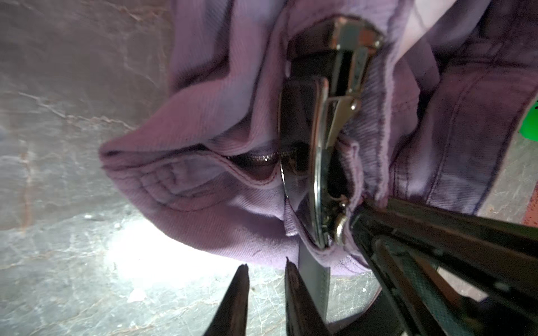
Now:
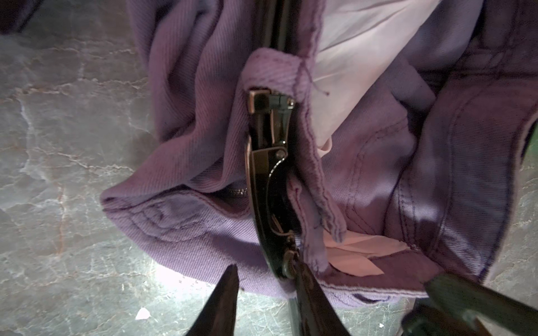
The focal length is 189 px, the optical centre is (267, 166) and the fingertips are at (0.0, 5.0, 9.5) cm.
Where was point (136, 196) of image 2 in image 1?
[148, 151]
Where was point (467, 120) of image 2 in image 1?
[472, 102]
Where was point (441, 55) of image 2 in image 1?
[452, 39]
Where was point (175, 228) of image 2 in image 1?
[186, 196]
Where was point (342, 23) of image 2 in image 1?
out of view
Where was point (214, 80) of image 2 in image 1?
[254, 16]
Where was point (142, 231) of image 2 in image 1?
[151, 196]
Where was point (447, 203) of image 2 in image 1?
[435, 179]
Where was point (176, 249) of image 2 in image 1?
[187, 219]
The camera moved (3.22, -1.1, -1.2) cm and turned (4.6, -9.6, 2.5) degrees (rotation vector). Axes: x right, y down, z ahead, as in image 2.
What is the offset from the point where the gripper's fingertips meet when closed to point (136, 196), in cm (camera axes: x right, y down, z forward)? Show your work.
In image 1: (148, 151)
Lens distortion: small
With the camera's turn undone = (148, 151) rotated by (-4.6, 9.6, -2.5) degrees = (188, 171)
Shift in x = 188 - 136 = 52 px
Pixels from centre = 188 - 267 = -79 px
Depth = (focal length * move right - pixels from centre * move ahead) / shift = (189 * 3.22 - (-79) * (-1.2)) / 52 = (608.58 - 94.8) / 52 = 513.78 / 52 = 9.9 cm
Right of the camera = (x - centre x) * depth / focal length = (136 - 267) * 9.9 / 189 = -6.9 cm
Down from the camera = (y - centre y) * depth / focal length = (196 - 166) * 9.9 / 189 = 1.6 cm
Offset = (right, down, depth) - fingertips = (-6.9, 1.6, 9.9) - (0.0, 5.0, 9.5) = (-6.9, -3.4, 0.4) cm
Between the fingers? no
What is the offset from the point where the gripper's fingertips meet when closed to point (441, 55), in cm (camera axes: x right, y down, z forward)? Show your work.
In image 1: (452, 39)
Lens distortion: small
With the camera's turn undone = (452, 39) rotated by (-4.6, 9.6, -2.5) degrees = (506, 28)
Shift in x = 506 - 441 = 65 px
Pixels from centre = 506 - 267 = 239 px
Depth = (focal length * move right - pixels from centre * move ahead) / shift = (189 * 3.22 - 239 * (-1.2)) / 65 = (608.58 - (-286.8)) / 65 = 895.38 / 65 = 13.8 cm
Right of the camera ≈ 12.8 cm
Down from the camera ≈ -7.6 cm
Offset = (right, down, depth) - fingertips = (12.8, -7.6, 13.8) - (0.0, 5.0, 9.5) = (12.8, -12.6, 4.3) cm
Between the fingers? no
